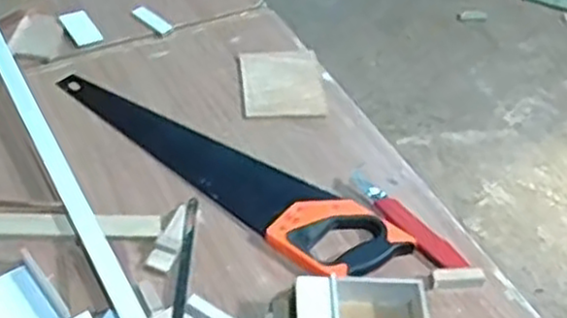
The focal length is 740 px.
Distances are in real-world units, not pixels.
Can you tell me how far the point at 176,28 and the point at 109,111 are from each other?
216 millimetres

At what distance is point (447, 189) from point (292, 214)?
1.174 m

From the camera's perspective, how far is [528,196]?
6.624ft

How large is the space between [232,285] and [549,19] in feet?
7.279

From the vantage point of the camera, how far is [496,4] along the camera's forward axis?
2747mm

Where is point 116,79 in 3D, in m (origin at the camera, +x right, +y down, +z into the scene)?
(-0.242, -0.116, 1.064)

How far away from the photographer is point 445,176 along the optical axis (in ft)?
6.639

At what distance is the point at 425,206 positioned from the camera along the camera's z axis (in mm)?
950

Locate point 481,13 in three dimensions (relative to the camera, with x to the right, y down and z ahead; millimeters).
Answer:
(714, -529, 2682)

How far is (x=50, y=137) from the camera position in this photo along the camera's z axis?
93.2 centimetres

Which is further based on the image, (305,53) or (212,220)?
(305,53)

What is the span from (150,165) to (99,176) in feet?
0.217

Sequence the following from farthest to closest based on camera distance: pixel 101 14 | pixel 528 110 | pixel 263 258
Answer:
pixel 528 110 > pixel 101 14 > pixel 263 258

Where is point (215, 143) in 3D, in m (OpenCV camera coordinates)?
(-0.093, -0.022, 0.990)

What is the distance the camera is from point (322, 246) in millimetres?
874

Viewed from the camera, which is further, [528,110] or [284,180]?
[528,110]

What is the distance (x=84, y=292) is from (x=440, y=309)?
399 millimetres

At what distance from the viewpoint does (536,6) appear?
2762 mm

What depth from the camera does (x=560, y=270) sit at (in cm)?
182.7

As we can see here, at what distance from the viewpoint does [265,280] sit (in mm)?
851

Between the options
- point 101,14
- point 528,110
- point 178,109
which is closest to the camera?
point 178,109

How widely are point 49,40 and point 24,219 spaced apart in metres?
0.341
